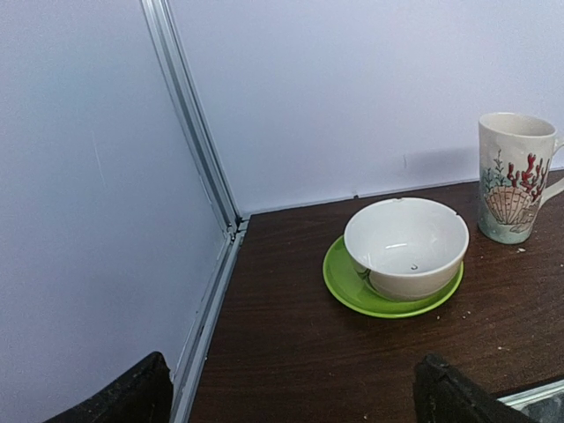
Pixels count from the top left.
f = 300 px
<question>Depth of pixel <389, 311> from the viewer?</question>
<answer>0.255 meters.</answer>
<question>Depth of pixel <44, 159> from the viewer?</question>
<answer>0.180 meters.</answer>
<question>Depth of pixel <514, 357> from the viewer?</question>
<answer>0.184 meters.</answer>
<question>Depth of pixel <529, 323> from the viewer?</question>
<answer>0.203 meters.</answer>
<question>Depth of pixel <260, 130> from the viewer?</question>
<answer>0.455 meters.</answer>
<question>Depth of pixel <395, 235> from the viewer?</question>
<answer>0.306 meters.</answer>
